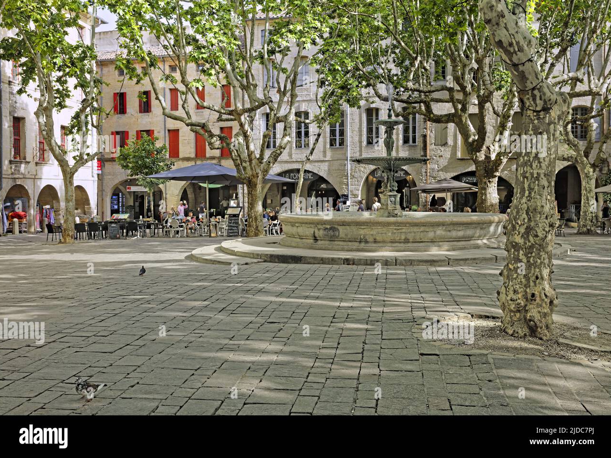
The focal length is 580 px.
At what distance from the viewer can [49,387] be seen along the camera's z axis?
13.8 ft

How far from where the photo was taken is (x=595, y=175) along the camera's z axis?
2213 centimetres

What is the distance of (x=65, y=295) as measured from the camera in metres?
8.43

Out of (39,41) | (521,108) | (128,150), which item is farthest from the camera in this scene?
(128,150)

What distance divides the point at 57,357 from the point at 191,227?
761 inches

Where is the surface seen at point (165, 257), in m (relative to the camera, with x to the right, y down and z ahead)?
(-3.47, 0.69, 14.37)

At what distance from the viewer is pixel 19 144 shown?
30.7 metres

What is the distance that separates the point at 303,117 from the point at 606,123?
16.5 metres

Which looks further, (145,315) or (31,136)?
(31,136)

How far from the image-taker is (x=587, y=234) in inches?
864

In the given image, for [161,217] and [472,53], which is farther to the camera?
[161,217]

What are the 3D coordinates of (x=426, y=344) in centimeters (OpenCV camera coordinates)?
(111, 105, 529)

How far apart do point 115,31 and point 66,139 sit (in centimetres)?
1097

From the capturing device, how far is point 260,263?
40.0 feet

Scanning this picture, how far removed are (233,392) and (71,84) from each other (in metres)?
35.7

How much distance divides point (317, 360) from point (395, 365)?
0.65 meters

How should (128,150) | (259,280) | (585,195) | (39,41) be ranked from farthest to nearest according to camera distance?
(128,150) > (585,195) > (39,41) > (259,280)

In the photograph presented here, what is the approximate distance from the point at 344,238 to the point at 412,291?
16.1 ft

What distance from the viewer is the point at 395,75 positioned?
21.4 meters

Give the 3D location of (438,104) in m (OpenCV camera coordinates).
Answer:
(7.49, -7.00, 32.67)

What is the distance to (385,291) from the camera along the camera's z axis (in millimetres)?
8263

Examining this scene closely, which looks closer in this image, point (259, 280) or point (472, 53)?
point (259, 280)

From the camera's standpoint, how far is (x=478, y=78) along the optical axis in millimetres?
18176
